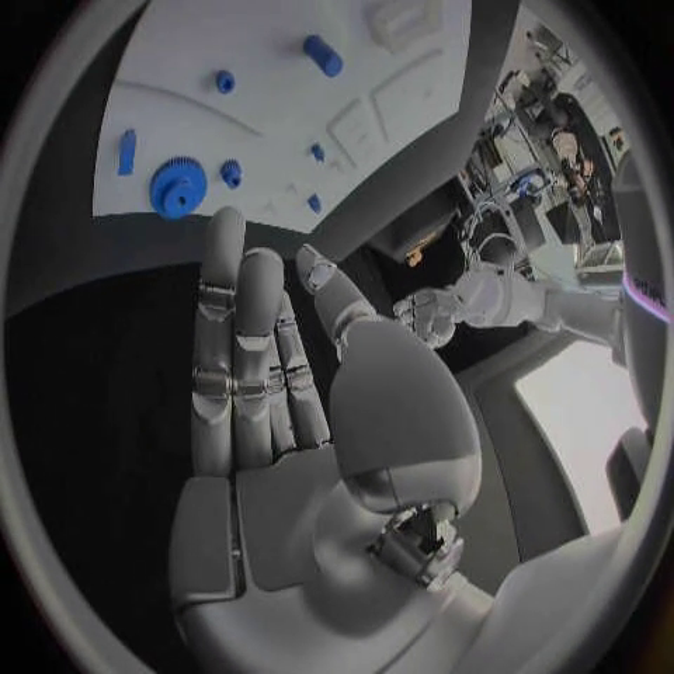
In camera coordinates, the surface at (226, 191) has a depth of 181mm.
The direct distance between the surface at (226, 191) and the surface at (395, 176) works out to 367mm.
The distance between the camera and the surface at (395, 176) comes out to 366mm.
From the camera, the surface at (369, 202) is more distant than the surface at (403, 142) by 181mm.
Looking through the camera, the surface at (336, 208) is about 381mm away.
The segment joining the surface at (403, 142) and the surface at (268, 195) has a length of 250mm.
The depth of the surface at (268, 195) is 233mm.
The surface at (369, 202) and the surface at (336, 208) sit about 118mm from each other.
